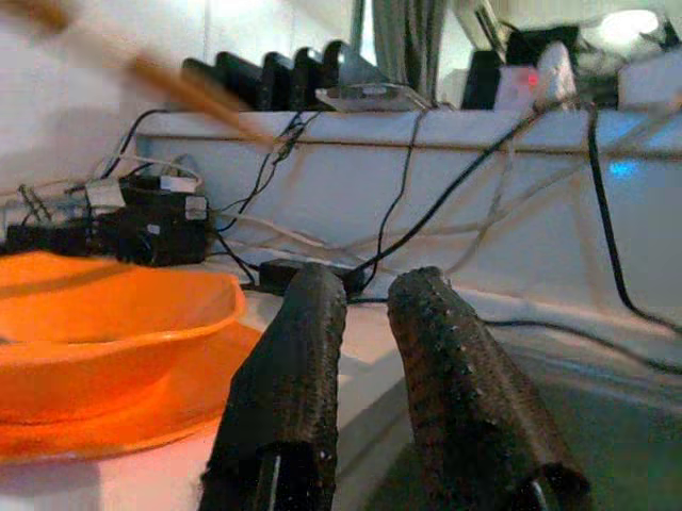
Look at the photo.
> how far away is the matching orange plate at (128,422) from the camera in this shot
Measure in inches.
9 in.
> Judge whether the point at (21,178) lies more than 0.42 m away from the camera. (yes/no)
Yes.
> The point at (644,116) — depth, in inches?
I'd estimate 15 in.
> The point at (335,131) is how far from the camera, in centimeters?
Around 55 cm.
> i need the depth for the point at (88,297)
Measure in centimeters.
Estimated at 31 cm.
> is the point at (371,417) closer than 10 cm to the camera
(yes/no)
No.
